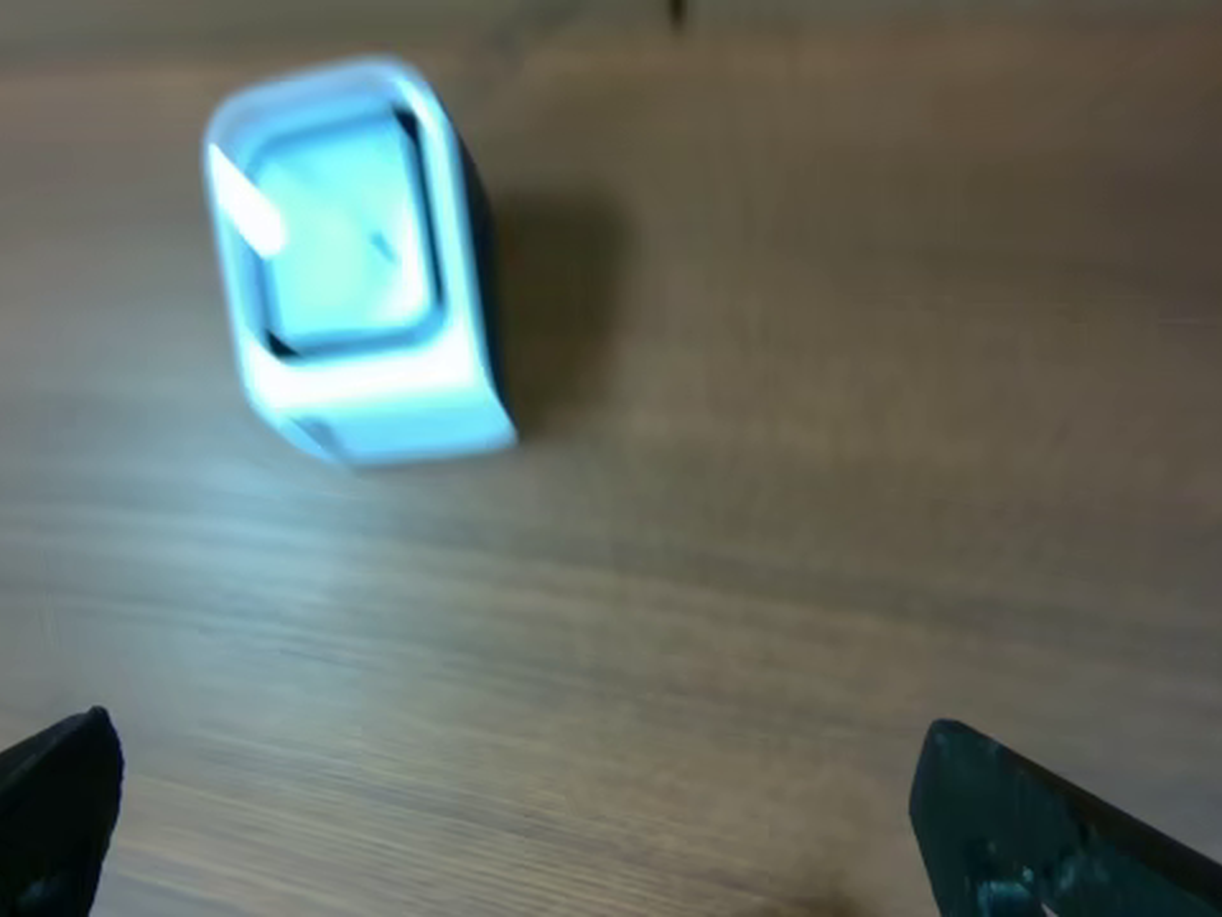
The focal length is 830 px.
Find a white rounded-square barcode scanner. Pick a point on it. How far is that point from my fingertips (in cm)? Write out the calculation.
Where the fingertips would meet: pixel (514, 759), depth ≈ 9.5 cm
White rounded-square barcode scanner: pixel (347, 194), depth ≈ 27.8 cm
Ahead = object depth - fingertip depth = 27.8 - 9.5 = 18.3 cm
Right of the fingertips ≈ -5.7 cm
Down from the fingertips ≈ -12.3 cm
Straight-line distance = √(ahead² + right² + down²) = √(18.3² + (-5.7)² + (-12.3)²) = 22.8 cm
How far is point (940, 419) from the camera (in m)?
0.29
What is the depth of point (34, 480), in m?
0.39
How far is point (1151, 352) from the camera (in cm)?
27.8
